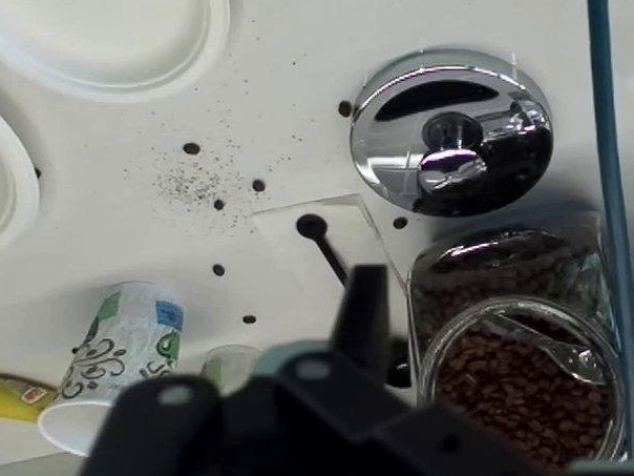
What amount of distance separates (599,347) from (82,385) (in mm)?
351

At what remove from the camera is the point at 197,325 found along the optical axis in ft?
2.206

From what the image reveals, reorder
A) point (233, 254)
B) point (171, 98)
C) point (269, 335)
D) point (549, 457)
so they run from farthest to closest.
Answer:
point (269, 335), point (233, 254), point (549, 457), point (171, 98)

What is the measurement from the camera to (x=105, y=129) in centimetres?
51.5

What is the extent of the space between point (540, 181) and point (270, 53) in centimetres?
19.5

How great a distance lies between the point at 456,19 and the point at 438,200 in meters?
0.131

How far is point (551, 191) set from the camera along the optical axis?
1.672ft

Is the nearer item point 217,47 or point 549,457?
point 217,47

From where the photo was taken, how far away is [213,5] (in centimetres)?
42.0

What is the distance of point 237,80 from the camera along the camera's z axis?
473 millimetres

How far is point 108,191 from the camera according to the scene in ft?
1.836

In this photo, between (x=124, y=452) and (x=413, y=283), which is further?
(x=413, y=283)

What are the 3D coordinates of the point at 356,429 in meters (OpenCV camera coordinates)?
(0.005, 0.024, 0.098)

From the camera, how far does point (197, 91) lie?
0.484 meters

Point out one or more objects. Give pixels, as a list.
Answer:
- blue cable [599,99]

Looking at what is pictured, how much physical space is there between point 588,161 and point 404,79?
13.9 cm

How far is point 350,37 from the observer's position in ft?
1.441

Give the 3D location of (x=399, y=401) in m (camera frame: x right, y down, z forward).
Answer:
(0.012, 0.023, 0.107)
